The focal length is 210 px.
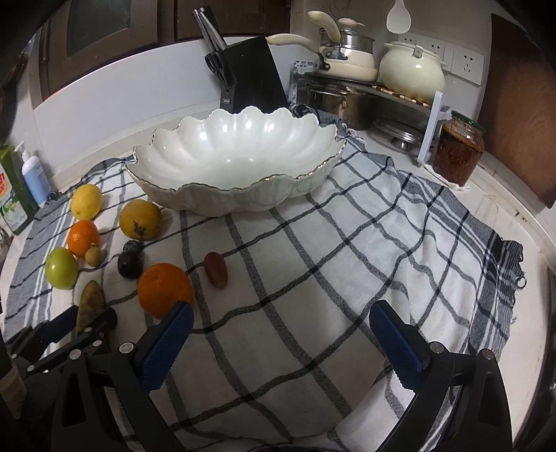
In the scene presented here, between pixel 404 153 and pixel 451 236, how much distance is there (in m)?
0.280

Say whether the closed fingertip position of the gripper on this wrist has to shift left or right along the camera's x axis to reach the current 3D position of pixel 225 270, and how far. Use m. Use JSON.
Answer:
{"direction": "left", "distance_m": 0.048}

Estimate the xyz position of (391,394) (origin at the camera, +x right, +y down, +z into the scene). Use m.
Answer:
(0.080, 0.113, 0.110)

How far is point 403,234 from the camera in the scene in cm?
22.3

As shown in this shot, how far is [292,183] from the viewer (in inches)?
7.04

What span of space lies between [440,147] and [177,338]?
498mm

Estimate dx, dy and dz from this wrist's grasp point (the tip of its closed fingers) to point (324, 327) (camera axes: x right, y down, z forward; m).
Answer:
(0.032, 0.031, 0.023)

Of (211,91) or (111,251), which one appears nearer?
(111,251)

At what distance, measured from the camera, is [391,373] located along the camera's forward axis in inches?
4.56

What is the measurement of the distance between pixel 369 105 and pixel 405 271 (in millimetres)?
465

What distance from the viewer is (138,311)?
15.1 cm

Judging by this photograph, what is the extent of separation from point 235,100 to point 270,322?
450 millimetres

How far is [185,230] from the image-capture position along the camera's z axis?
0.723 ft

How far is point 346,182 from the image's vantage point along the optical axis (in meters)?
0.289

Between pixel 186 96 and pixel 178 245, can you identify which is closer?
pixel 178 245

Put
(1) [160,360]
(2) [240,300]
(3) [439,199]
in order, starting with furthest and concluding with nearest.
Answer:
1. (3) [439,199]
2. (2) [240,300]
3. (1) [160,360]

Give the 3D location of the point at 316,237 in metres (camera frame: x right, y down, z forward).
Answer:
(0.036, -0.001, 0.216)

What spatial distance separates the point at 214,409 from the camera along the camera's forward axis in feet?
0.344

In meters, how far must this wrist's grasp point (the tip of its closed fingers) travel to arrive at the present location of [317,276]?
0.063

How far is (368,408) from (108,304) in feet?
0.775

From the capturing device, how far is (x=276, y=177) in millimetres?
161

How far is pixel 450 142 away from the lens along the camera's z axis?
0.286 m

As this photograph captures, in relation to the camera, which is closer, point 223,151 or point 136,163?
point 136,163

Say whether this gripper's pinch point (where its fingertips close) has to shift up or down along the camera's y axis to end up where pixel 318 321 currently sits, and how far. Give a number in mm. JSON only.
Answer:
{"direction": "down", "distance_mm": 27}

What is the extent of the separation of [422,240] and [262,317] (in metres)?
0.199

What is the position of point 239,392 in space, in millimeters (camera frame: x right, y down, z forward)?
(-28, 103, 116)

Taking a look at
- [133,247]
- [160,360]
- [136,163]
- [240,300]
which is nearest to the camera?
[160,360]
